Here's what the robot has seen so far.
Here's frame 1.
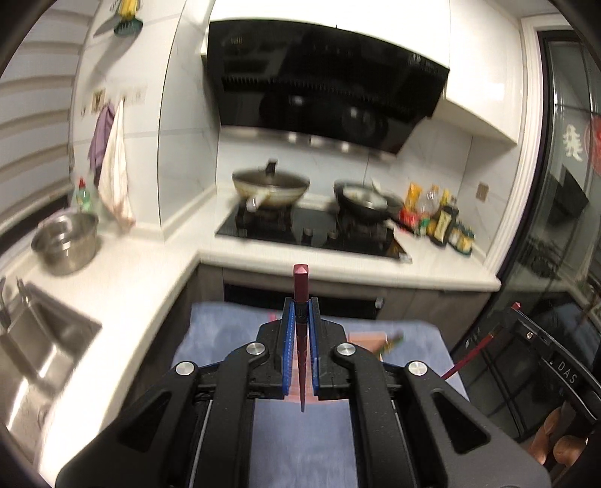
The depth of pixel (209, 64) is sixty-one centimetres.
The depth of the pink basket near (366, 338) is thirty-eight centimetres.
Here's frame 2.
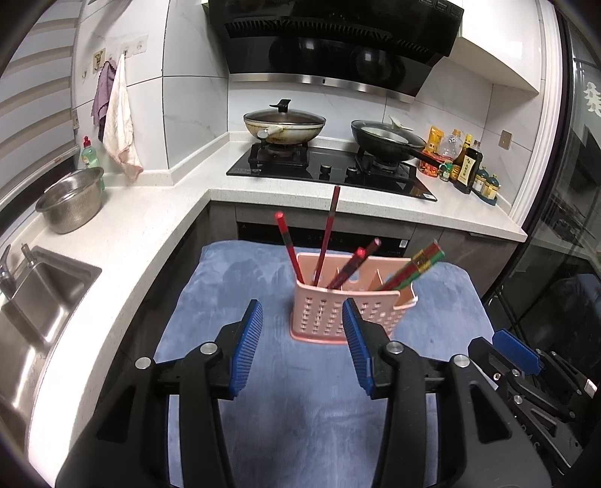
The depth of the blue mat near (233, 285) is forty-four centimetres.
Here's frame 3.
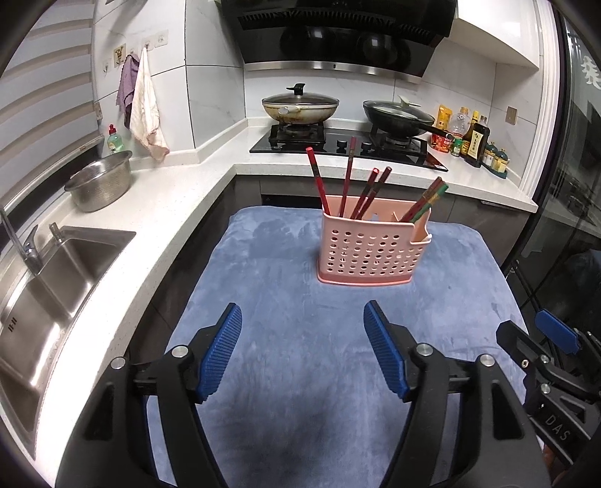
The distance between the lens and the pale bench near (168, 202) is fifty-two centimetres.
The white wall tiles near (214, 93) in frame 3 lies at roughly seventy-two centimetres from the camera.
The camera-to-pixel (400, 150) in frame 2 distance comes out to seventy-three centimetres.
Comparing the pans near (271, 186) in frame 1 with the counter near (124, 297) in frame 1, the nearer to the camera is the counter.
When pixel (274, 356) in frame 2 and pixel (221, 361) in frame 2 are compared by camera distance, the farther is pixel (274, 356) in frame 2.
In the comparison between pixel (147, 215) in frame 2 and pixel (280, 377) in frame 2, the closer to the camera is pixel (280, 377) in frame 2.
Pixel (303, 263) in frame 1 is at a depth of seventy-three centimetres.
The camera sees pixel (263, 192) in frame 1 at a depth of seventy-seven centimetres.
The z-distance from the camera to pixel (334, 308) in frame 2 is thirty centimetres.
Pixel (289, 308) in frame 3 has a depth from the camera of thirty-seven centimetres.
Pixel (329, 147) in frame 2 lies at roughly one hundred nine centimetres from the camera.
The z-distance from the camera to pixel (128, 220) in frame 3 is forty-six centimetres.
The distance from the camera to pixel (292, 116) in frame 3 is seventy-seven centimetres.
